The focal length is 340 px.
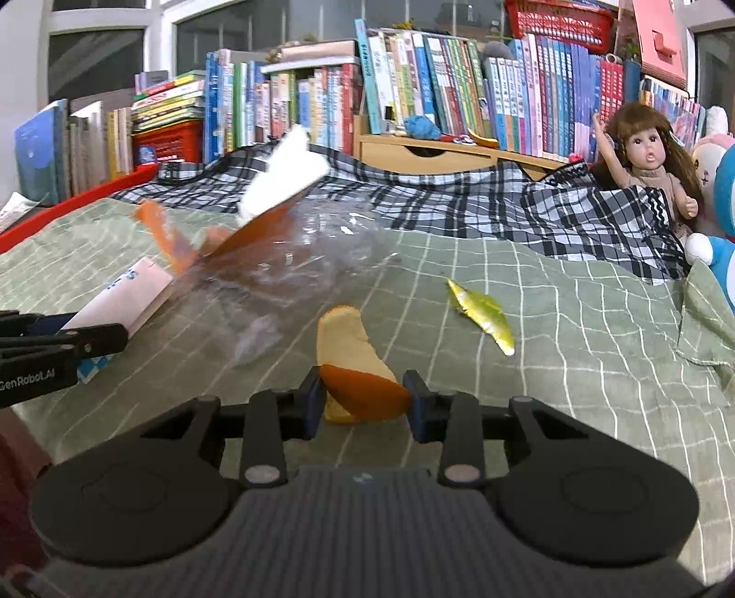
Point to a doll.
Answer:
(648, 157)

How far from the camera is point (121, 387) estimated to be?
171mm

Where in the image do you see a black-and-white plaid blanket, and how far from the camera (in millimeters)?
(460, 207), 468 millimeters

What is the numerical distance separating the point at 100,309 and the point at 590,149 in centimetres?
71.3

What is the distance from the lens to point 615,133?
36.5 cm

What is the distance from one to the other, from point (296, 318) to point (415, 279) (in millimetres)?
107

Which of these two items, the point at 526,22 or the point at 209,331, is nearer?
the point at 209,331

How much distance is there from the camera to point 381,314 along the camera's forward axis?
0.247 meters

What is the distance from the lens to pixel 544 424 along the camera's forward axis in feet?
0.246

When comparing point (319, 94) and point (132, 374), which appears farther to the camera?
point (319, 94)

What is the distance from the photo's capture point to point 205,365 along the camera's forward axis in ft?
0.639

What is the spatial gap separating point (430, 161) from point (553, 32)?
364 millimetres

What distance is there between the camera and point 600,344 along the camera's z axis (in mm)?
211

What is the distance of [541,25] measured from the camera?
1.364 feet

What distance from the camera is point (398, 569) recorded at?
0.116 feet

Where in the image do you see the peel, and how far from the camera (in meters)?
(356,368), 0.122 meters

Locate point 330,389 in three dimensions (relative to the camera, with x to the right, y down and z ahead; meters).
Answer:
(-0.013, 0.035, 0.122)

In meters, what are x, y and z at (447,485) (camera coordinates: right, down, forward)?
(0.015, 0.035, 0.054)

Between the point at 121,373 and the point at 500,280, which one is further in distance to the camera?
the point at 500,280

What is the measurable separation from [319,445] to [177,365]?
0.361ft
